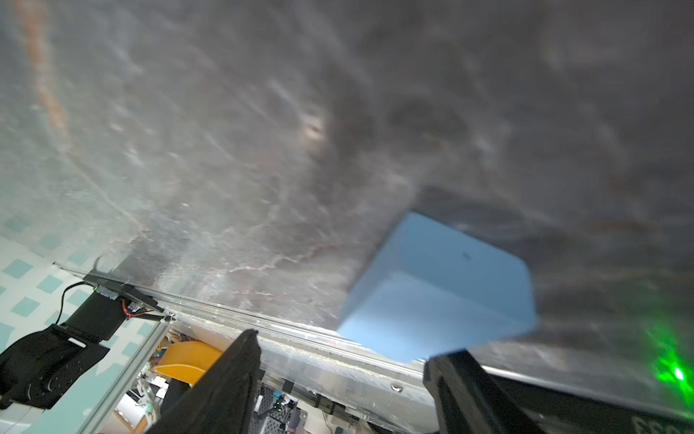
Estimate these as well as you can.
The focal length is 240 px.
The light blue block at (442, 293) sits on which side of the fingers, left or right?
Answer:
right
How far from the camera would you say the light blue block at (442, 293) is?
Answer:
4.8 cm
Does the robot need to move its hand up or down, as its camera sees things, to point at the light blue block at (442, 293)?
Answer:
up
